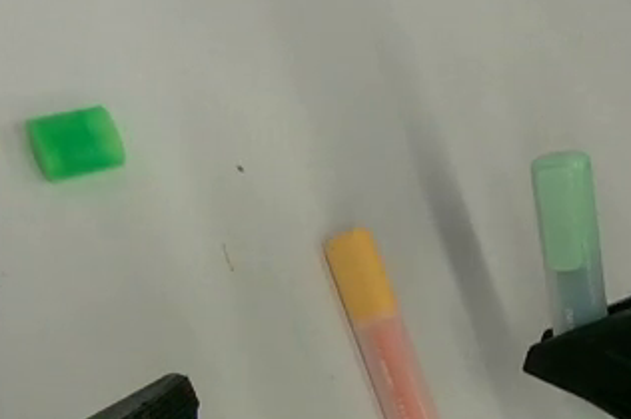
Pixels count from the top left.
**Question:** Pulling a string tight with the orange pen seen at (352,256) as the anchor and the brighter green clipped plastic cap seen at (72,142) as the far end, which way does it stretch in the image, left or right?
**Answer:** left

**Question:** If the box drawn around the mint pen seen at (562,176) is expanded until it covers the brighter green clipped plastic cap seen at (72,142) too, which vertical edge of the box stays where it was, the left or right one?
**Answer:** right

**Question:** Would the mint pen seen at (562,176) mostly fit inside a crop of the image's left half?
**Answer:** no

